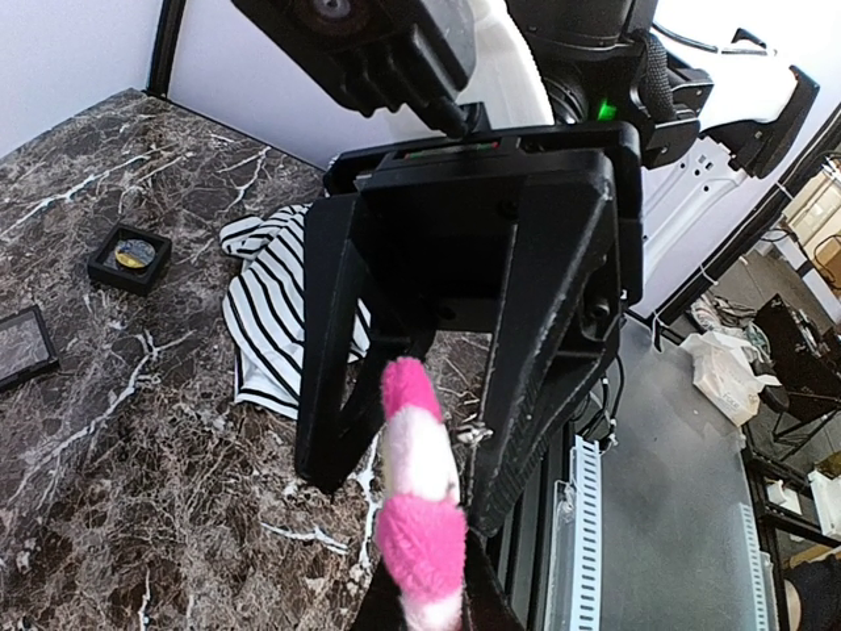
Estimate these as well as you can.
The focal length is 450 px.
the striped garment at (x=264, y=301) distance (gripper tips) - 14.6 in
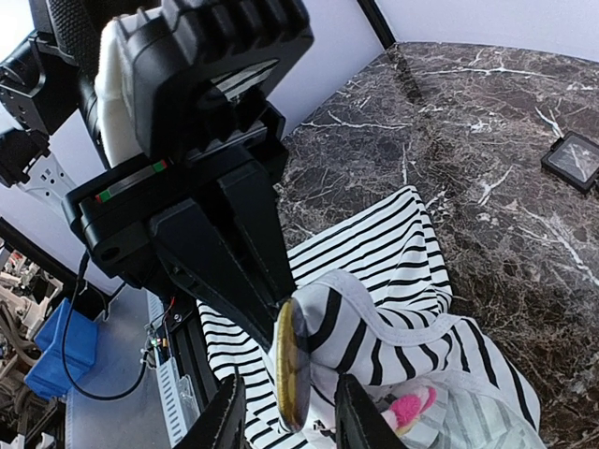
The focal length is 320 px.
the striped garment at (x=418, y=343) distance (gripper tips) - 3.3 in
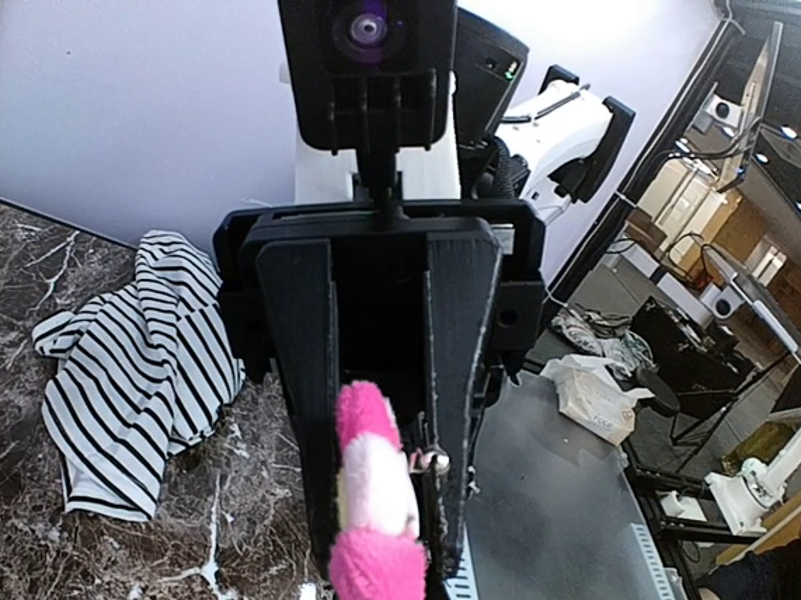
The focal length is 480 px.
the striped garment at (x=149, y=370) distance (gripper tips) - 15.9 in
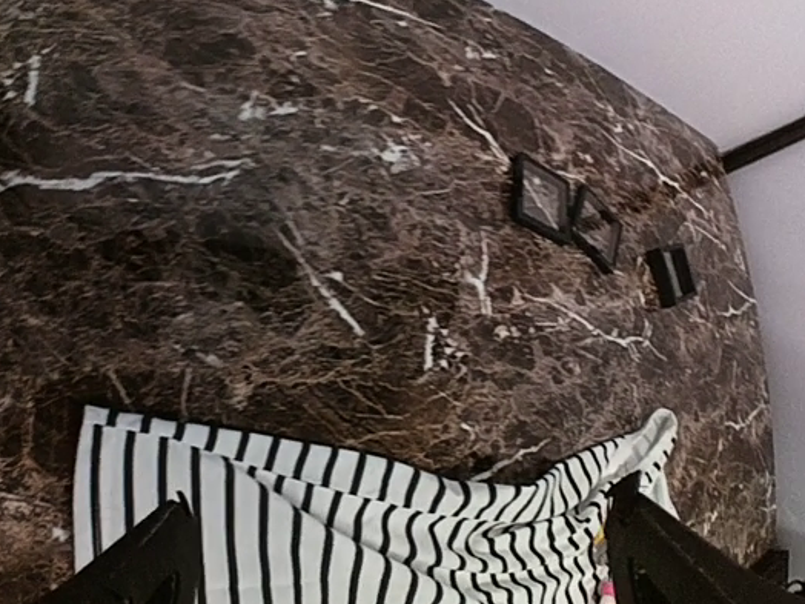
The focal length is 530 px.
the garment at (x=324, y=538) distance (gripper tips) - 8.4 in
